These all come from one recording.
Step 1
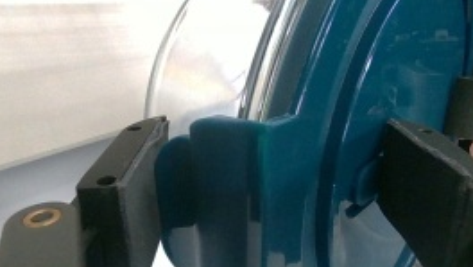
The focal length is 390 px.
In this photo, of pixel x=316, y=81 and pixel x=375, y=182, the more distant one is pixel x=375, y=182.
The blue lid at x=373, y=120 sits 4.1 inches from the camera.
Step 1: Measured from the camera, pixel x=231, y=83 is 4.1 inches away.
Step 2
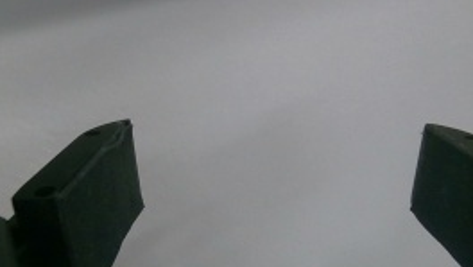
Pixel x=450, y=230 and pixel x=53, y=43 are 6.4 inches apart.
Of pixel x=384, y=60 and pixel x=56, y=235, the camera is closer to pixel x=56, y=235.
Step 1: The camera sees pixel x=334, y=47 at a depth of 3.4 inches.
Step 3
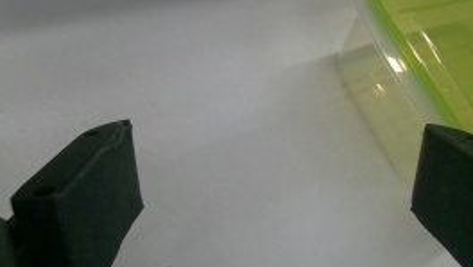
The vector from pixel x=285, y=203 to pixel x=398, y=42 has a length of 3.1 inches.
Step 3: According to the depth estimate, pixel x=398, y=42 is 6.1 inches from the camera.
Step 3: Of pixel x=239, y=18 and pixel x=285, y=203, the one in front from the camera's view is pixel x=285, y=203.
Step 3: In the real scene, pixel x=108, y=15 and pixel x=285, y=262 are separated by 5.3 inches, point to point.
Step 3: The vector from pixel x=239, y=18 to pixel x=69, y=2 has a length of 3.2 inches.
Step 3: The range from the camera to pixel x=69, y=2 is 7.0 inches.
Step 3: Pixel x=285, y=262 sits 6.0 inches from the camera.
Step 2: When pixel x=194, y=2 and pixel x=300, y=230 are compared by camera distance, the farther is pixel x=194, y=2.
